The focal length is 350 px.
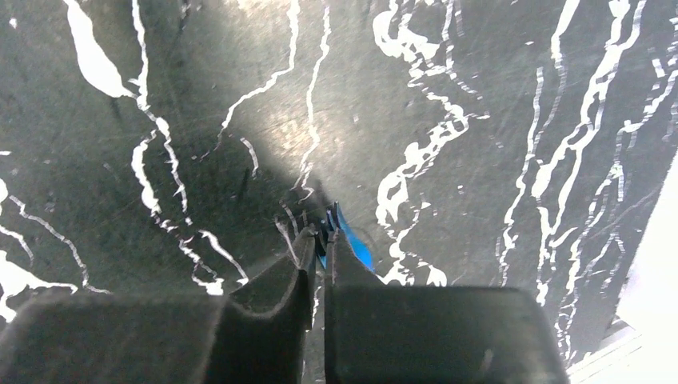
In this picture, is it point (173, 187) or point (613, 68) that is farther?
point (613, 68)

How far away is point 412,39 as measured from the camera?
13.9 centimetres

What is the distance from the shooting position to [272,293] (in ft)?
0.261

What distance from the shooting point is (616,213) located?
26.3cm

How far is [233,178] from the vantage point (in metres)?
0.134

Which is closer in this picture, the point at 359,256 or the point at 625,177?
the point at 359,256

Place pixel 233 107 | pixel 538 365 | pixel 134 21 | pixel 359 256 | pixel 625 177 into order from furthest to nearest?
pixel 625 177
pixel 359 256
pixel 233 107
pixel 134 21
pixel 538 365

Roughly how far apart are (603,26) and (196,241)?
22.4cm

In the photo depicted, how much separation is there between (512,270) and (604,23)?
0.505 feet

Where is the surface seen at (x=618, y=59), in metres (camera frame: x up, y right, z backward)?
(0.076, 0.156, -0.192)

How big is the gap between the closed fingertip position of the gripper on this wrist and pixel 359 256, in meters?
0.028

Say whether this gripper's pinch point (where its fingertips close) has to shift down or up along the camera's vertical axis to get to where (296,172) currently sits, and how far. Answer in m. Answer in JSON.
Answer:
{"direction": "up", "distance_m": 0.027}

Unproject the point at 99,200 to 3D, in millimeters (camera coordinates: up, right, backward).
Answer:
(-2, -83, -119)

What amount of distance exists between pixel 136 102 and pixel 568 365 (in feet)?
1.435

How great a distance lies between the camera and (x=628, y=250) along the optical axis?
295mm

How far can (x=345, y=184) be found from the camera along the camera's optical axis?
156 mm

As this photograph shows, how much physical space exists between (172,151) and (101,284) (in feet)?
0.195

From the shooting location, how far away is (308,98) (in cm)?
13.3

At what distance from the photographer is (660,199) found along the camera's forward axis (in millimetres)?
286

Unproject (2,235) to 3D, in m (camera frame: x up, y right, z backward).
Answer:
(-0.013, -0.110, -0.112)

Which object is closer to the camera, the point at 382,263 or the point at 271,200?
the point at 271,200

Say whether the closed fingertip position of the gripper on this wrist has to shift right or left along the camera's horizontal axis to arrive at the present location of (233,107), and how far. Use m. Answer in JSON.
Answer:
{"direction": "left", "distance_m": 0.030}

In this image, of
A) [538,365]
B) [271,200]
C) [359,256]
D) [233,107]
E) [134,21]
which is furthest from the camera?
[359,256]

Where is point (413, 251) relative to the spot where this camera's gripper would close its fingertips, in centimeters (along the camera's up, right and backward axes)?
(-1.3, 4.9, -4.2)

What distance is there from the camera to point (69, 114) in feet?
0.346

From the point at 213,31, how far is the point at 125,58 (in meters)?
0.028
